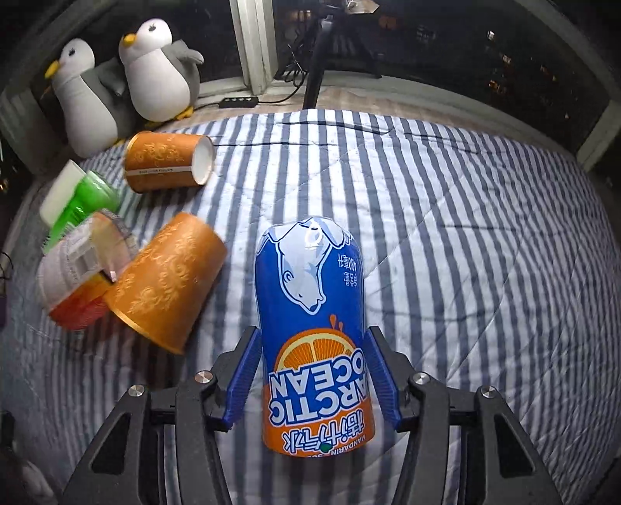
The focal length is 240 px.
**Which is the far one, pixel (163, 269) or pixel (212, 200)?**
The farther one is pixel (212, 200).

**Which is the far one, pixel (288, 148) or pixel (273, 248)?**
The farther one is pixel (288, 148).

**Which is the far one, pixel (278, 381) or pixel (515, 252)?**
The farther one is pixel (515, 252).

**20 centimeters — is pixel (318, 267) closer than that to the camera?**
yes

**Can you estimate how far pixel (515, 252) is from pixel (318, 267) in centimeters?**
Straight line: 23.2 centimeters.

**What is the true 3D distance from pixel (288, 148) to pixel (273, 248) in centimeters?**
18.3 centimeters

